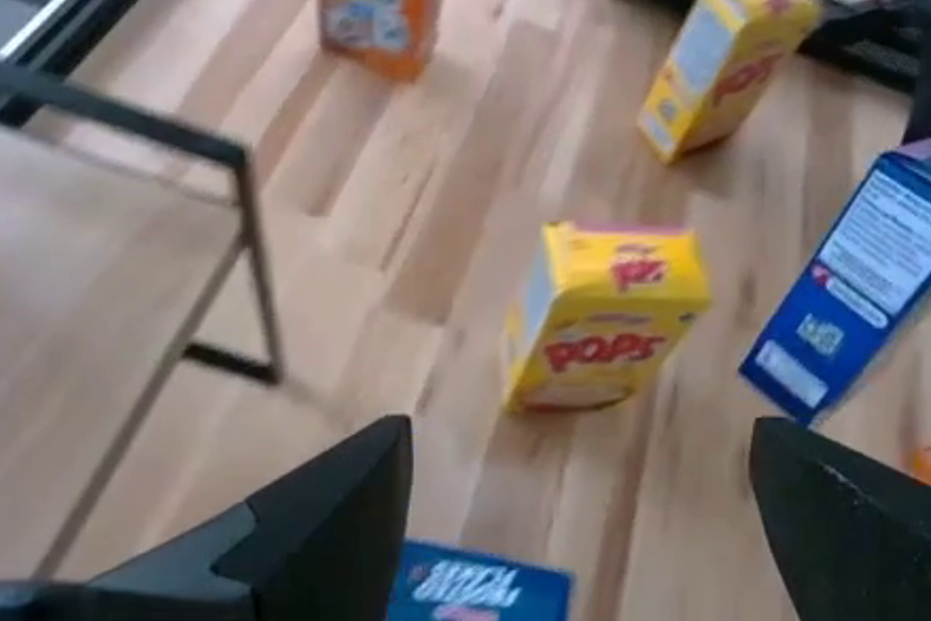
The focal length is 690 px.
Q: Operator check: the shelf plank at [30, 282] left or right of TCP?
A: left
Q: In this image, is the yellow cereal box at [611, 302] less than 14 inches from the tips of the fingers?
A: yes
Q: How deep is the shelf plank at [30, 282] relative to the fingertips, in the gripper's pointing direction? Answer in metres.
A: about 0.106 metres
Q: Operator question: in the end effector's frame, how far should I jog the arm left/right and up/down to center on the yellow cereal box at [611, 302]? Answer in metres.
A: 0.025 metres to the right / 0.034 metres down
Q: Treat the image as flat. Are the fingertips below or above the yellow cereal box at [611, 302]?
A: below
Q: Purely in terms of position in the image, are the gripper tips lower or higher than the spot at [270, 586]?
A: higher
